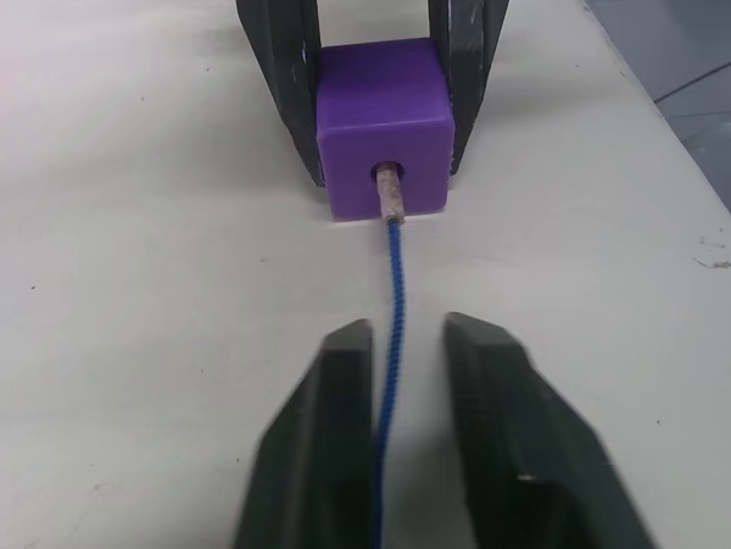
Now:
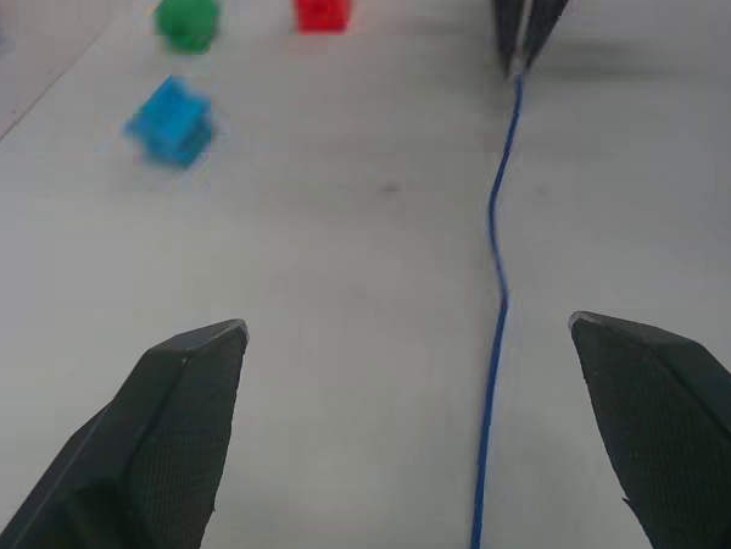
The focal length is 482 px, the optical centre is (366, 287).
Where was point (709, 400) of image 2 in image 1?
on the gripper
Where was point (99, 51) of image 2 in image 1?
out of view
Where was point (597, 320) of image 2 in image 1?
on the gripper
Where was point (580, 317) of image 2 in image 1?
on the gripper
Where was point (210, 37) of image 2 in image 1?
out of view
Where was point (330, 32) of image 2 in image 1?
out of view
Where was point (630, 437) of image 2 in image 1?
on the gripper
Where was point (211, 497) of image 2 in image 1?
on the gripper
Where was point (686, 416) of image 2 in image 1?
on the gripper
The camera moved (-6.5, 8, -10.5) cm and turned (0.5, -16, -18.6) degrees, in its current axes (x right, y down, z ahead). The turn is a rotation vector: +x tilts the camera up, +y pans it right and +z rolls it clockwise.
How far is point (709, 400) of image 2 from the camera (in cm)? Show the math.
Match in image 1: it moves with the camera, so can't triangulate
Depth by eye ≈ 6.4 cm
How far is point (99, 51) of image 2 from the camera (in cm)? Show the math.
Match in image 1: out of view, so can't triangulate
Depth by eye ≈ 34.3 cm
